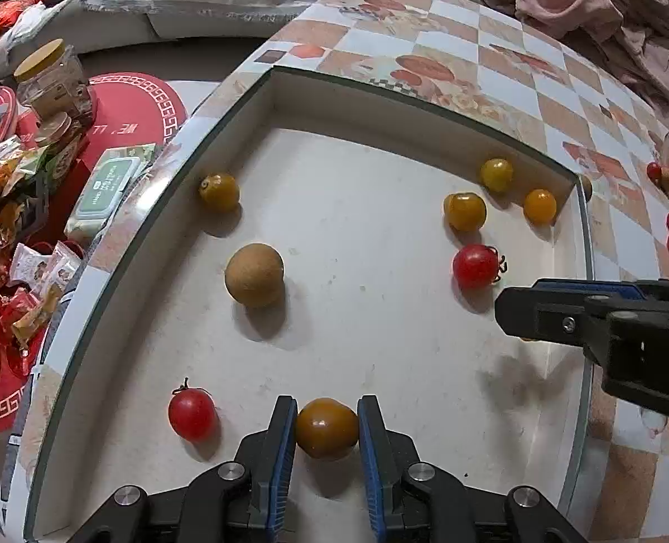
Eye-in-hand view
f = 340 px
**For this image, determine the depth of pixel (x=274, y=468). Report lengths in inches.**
Around 3.0 inches.

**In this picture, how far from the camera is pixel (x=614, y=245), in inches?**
I'd estimate 7.9 inches.

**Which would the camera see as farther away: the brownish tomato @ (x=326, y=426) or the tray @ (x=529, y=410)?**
The tray is deeper.

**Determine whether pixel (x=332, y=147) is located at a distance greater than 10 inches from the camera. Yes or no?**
No

